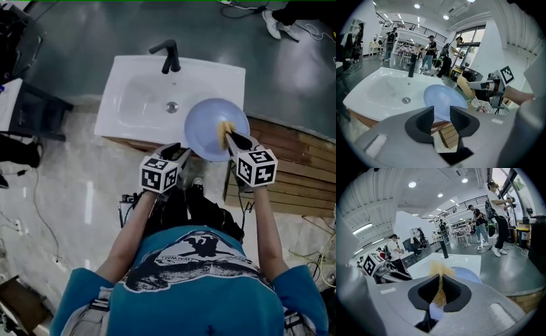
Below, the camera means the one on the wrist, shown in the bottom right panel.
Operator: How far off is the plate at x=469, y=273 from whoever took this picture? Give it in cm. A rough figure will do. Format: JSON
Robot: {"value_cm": 19}
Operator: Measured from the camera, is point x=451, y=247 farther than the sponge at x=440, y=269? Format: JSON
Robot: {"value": true}
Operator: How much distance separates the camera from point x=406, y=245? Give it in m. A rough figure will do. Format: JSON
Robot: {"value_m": 2.31}
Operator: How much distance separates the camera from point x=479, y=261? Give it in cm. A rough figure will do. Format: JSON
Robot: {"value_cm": 28}
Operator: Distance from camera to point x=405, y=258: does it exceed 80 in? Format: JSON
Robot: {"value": false}
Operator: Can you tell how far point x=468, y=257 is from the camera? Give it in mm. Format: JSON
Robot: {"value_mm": 358}
